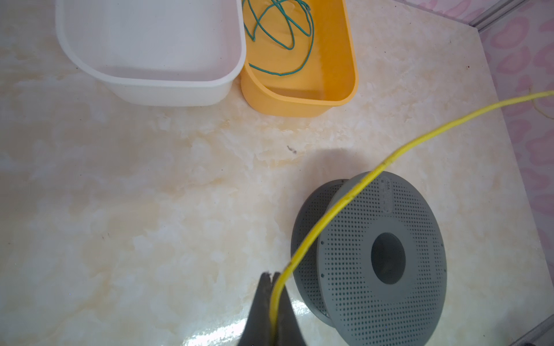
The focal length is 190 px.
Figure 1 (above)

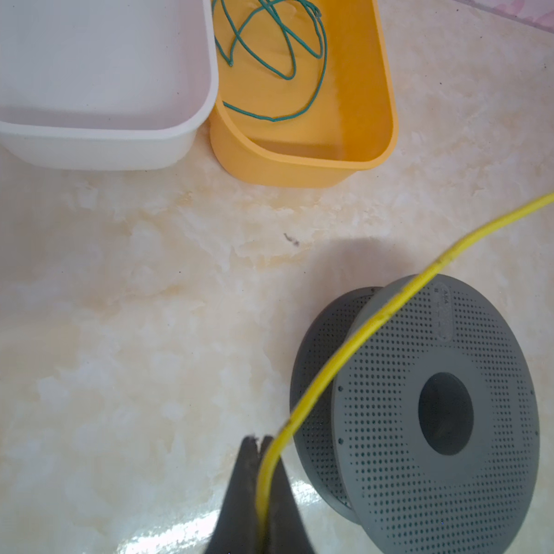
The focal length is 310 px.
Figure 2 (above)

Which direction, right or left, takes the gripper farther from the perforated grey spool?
Left.
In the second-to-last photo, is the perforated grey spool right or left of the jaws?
Right.
